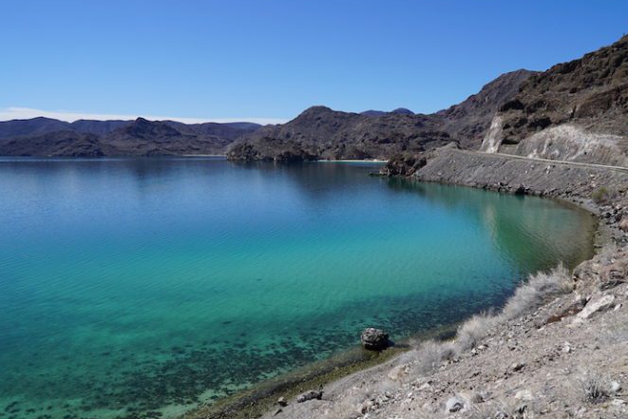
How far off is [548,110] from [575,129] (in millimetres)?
12841

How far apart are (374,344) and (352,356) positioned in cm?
91

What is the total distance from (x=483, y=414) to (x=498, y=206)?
43964mm

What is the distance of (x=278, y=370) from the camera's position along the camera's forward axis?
13159 millimetres

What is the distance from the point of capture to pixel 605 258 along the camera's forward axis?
1371 centimetres

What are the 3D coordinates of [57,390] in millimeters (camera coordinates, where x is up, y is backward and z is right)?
(-5038, -11957, -7128)

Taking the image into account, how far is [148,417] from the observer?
1084 cm

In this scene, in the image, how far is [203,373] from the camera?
12.9 m

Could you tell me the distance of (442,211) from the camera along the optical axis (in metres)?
44.3

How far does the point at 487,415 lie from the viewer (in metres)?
6.02

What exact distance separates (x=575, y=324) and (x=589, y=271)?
438 cm

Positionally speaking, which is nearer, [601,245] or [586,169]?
[601,245]

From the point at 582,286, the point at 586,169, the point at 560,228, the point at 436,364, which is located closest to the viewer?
the point at 436,364

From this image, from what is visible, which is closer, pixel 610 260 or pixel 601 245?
pixel 610 260

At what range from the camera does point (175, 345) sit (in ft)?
48.0

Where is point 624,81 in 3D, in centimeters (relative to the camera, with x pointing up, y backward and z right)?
(1944, -6322, 4707)

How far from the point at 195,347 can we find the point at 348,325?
561cm

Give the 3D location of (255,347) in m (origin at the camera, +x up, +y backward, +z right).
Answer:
(-4.69, -14.55, -2.00)

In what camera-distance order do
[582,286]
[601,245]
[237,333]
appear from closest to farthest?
1. [582,286]
2. [237,333]
3. [601,245]

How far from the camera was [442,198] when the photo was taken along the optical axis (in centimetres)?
5512

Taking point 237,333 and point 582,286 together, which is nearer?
point 582,286

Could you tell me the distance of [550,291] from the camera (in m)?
14.3

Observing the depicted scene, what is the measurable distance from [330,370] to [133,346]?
677 cm
